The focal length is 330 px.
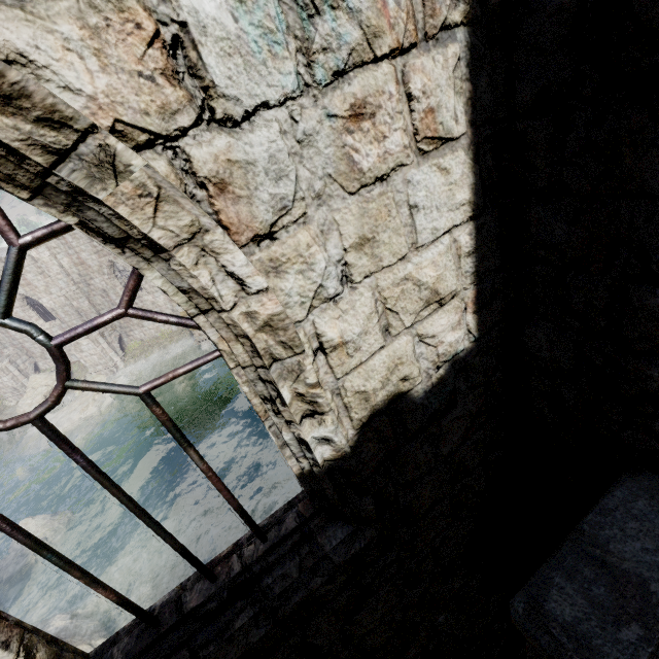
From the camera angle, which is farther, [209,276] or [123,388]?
[123,388]

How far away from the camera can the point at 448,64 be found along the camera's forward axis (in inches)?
59.0

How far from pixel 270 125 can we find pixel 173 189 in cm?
44

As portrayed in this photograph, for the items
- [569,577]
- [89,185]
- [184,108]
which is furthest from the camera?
[569,577]

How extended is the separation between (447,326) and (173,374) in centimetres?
157

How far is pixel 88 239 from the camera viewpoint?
24.3 meters

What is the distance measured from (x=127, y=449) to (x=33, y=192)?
23.5 metres

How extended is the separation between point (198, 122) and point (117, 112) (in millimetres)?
231

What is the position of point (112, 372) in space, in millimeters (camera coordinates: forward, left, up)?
(26844, 17658, -3481)

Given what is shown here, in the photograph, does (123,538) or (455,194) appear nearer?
(455,194)

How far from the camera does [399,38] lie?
1.35 meters

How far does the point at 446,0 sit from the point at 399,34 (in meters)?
0.29

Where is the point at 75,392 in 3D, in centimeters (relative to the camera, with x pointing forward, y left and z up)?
(2666, 2053, -512)

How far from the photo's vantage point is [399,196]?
1589 mm

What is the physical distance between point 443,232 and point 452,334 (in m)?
0.66

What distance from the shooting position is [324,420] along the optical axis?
1725mm

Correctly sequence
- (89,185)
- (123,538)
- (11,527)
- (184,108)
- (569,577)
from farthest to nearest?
(123,538) → (569,577) → (11,527) → (184,108) → (89,185)

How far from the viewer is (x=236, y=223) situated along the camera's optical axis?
1.27 metres

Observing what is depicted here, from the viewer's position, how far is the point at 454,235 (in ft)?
6.07

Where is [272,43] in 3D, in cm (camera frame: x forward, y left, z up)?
(114, 20, 99)

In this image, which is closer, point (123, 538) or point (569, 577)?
point (569, 577)

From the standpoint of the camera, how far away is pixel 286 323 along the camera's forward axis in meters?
1.42

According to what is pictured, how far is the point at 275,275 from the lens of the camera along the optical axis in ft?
4.62
